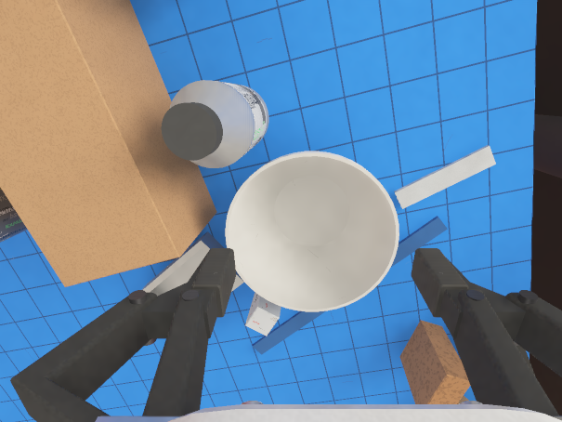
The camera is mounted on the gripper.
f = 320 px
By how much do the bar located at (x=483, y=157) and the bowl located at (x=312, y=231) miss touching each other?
0.033 meters
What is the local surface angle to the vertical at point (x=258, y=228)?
35°
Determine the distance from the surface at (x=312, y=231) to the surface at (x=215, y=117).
0.167 meters
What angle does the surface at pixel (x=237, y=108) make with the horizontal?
60°
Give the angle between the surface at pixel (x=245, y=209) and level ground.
67°
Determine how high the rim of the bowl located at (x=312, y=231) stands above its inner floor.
0.064 meters
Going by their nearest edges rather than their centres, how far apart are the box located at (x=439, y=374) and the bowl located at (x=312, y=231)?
0.109 meters
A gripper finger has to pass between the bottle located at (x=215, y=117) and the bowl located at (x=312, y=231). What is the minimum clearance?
0.014 meters
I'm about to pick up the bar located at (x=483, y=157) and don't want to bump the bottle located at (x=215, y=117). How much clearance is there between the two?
0.131 meters
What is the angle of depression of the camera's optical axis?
70°
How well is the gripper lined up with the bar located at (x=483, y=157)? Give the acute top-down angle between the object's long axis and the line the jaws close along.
30°
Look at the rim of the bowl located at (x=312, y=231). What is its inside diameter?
0.130 meters
